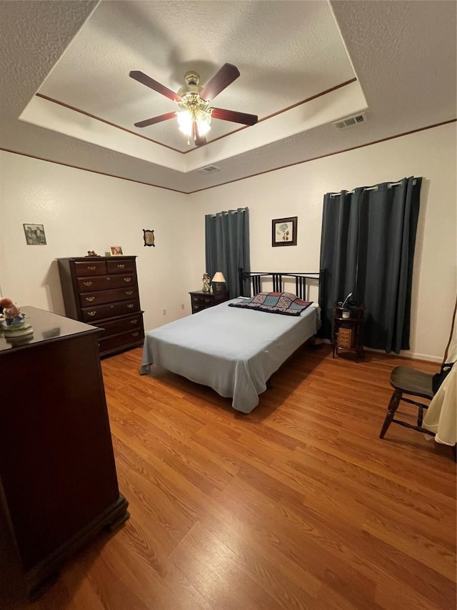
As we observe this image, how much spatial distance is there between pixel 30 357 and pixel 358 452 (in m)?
2.00

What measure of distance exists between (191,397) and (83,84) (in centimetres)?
298

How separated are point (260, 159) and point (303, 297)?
6.61 feet

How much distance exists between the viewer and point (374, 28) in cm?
141

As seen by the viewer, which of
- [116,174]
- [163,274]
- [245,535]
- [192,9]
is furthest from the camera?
[163,274]

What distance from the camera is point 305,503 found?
4.44 feet

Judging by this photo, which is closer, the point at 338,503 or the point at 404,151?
the point at 338,503

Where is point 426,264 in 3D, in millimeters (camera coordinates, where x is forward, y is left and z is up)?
(2773, -2280, 460)

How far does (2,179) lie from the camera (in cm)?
265

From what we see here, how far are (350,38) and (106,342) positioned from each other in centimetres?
371

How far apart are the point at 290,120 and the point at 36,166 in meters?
3.00

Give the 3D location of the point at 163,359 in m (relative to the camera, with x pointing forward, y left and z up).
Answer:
(2.59, 0.70, -0.58)

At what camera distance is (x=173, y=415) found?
2.12 m

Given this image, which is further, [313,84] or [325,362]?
[325,362]

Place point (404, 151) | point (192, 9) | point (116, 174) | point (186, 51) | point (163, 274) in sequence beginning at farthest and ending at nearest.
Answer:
point (163, 274) → point (116, 174) → point (404, 151) → point (186, 51) → point (192, 9)

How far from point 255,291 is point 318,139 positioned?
222 centimetres

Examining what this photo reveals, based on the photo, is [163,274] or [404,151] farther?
[163,274]

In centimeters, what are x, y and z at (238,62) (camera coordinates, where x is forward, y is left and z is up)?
(195, -8, 196)

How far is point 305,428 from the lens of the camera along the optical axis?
192cm

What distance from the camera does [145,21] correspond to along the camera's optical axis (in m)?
1.59

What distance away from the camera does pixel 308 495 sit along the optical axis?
54.9 inches

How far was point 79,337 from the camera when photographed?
3.51ft

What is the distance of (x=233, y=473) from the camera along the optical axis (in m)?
1.55
